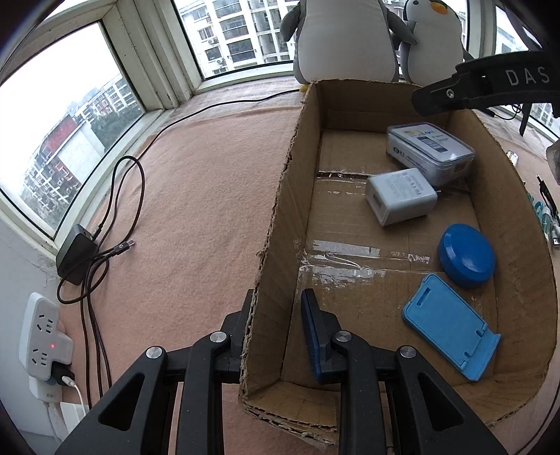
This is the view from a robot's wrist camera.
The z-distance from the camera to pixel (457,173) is 0.132 m.
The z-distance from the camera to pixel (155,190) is 0.230 m.
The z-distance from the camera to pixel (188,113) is 0.353 m.
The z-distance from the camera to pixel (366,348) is 0.070 m.
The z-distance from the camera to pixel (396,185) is 0.135 m.
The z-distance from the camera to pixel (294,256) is 0.126 m.
